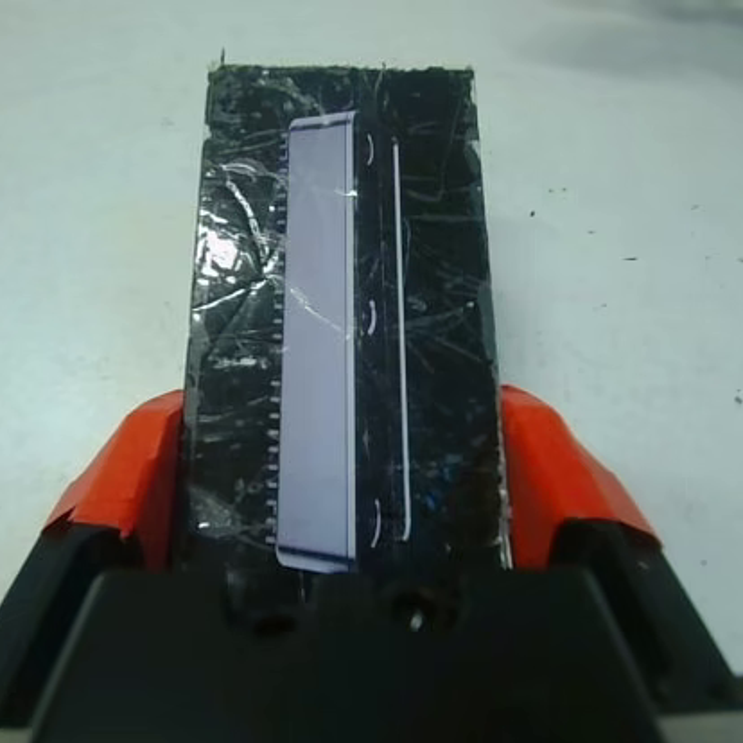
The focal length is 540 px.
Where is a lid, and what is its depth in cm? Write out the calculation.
Location: (340, 341)
Edges: (190, 337), (494, 342)
Size in pixels = sqrt((494 - 190)**2 + (342 - 337)**2) = 304 px
Physical size ~ 6.2 cm
Distance from the camera = focal length * physical size / size in pixels = 540 * 6.2 / 304 = 11.0 cm
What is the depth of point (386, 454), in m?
0.104
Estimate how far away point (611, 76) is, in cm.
20.4
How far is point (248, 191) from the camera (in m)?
0.118
